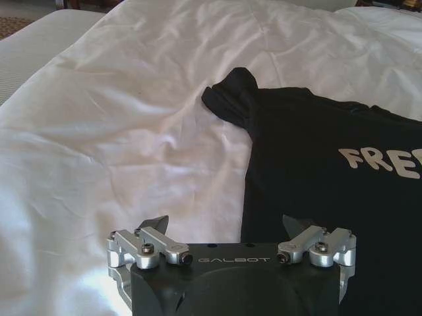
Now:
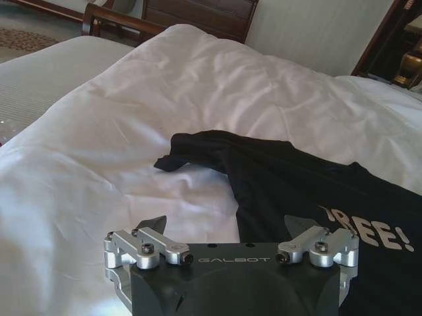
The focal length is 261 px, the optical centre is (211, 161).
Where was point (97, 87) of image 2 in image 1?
[67, 60]
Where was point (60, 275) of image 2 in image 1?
[42, 253]
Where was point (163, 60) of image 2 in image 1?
[139, 21]
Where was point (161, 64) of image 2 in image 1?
[137, 26]
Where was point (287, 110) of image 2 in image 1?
[279, 55]
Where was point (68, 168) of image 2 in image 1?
[38, 146]
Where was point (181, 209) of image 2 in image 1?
[165, 173]
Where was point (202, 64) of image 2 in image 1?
[183, 19]
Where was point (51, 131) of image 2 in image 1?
[17, 112]
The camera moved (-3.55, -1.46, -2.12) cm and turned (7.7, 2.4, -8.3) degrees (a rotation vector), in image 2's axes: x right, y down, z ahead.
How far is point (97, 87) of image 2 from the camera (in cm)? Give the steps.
Same point in image 1: (67, 60)
Lens distortion: small
Corrected for the turn = (67, 60) rotated by (-7.7, -2.4, 8.3) degrees = (73, 77)
Disparity in x = 73 - 97 = -24 px
Pixels from centre = 73 - 211 = -138 px
Depth = (focal length * move right - pixels from centre * move ahead) / disparity = (261 * (-3.55) - (-138) * (-2.12)) / (-24) = (-926.55 - 292.56) / (-24) = -1219.11 / (-24) = 50.8 cm
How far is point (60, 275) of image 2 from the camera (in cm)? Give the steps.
Same point in image 1: (42, 253)
Lens distortion: small
Corrected for the turn = (42, 253) rotated by (-7.7, -2.4, 8.3) degrees = (1, 269)
Disparity in x = 1 - 60 = -59 px
Pixels from centre = 1 - 211 = -210 px
Depth = (focal length * move right - pixels from centre * move ahead) / disparity = (261 * (-3.55) - (-210) * (-2.12)) / (-59) = (-926.55 - 445.2) / (-59) = -1371.75 / (-59) = 23.2 cm
